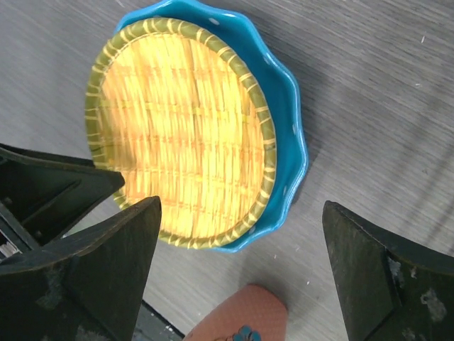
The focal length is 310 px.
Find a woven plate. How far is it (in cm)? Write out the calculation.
Location: (180, 123)
Endpoints: (123, 28), (239, 236)
Apparent size = √((239 − 123)² + (236 − 28)²) = 238 px
Real size ≈ 17.2 cm
Depth = focal length × real size ÷ apparent size = 310 × 17.2 ÷ 238 = 22.4 cm
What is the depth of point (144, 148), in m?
0.261
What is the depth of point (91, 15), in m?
0.269
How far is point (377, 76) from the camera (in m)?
0.189
